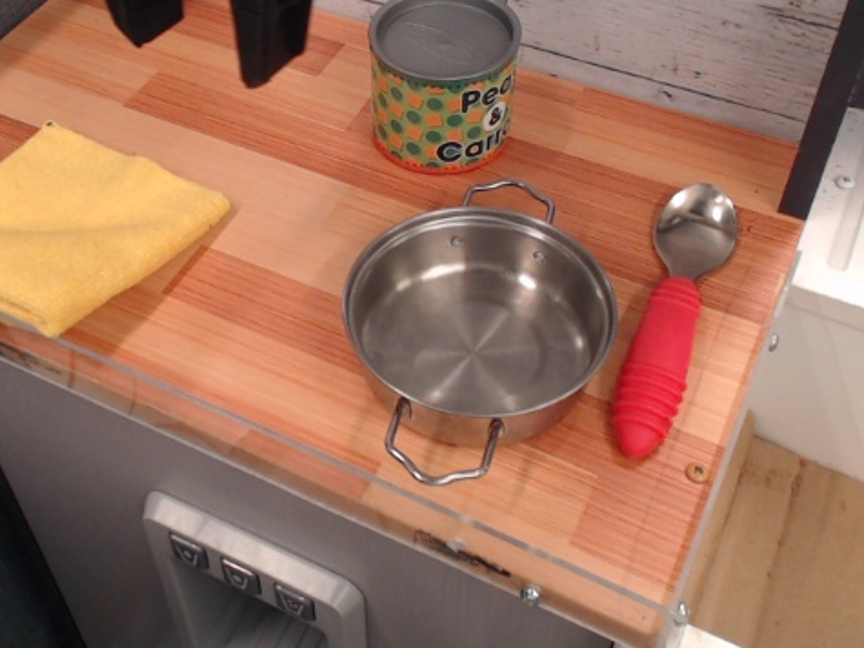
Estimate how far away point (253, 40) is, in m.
0.36
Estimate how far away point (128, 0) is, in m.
0.39
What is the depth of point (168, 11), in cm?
40.6
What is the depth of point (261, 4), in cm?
34.2
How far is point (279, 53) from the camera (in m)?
0.37
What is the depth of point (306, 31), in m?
0.37
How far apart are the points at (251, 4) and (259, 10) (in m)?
0.003
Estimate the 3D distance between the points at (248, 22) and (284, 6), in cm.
1.3
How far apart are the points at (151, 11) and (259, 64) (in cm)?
6.0
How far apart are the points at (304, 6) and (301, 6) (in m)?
0.002
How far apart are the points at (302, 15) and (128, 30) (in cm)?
6.7
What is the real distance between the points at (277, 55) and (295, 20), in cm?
1.3
